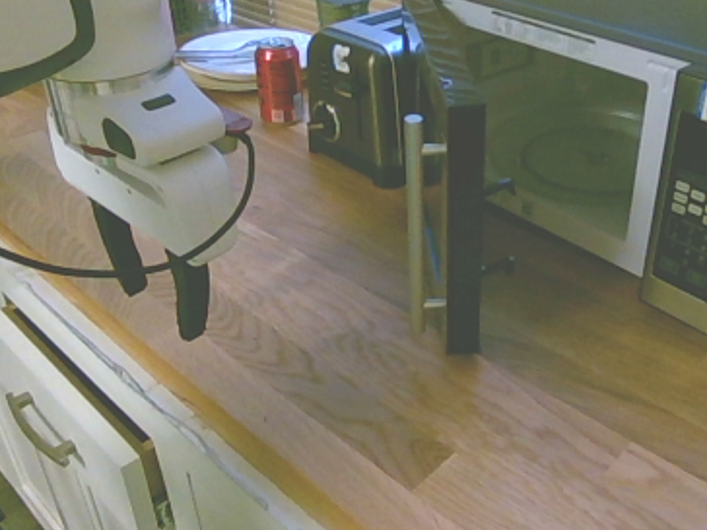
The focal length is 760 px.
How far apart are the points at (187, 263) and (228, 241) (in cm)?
5.0
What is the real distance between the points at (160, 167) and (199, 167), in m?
0.024
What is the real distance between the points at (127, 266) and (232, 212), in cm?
17.2
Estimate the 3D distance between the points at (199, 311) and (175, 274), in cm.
4.4
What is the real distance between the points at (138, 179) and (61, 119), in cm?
6.3
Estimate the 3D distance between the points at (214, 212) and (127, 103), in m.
0.089
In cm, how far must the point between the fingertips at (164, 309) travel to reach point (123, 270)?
4.8
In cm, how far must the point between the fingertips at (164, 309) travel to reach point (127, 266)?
4.8
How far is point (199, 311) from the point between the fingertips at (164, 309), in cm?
5.6
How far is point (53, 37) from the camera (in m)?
0.431
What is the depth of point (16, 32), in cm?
41.6
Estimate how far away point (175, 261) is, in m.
0.554
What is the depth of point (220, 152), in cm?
51.5
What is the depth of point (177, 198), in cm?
49.0
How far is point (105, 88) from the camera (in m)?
0.490
